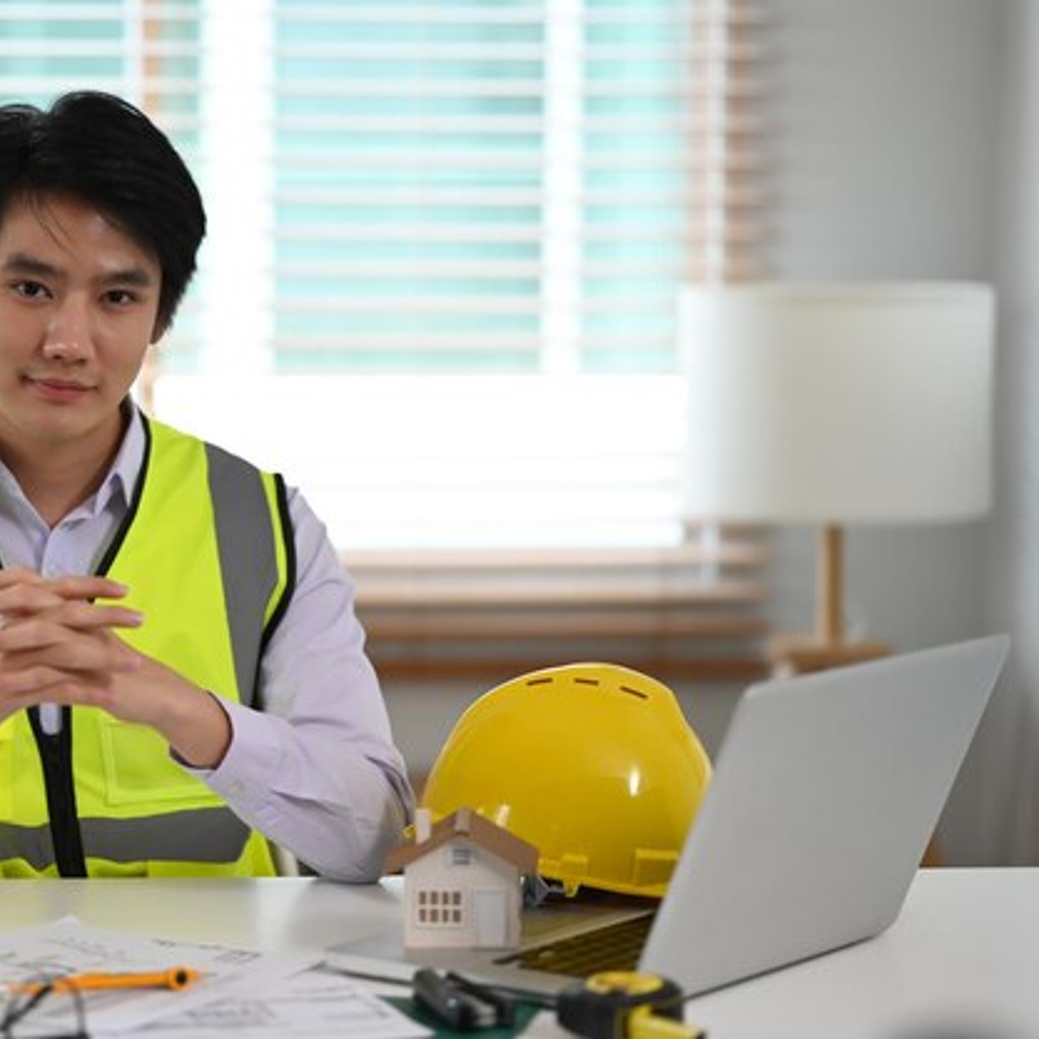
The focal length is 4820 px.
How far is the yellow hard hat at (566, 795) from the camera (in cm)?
369.3
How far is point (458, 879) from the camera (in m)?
3.593
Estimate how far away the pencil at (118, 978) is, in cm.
349.1
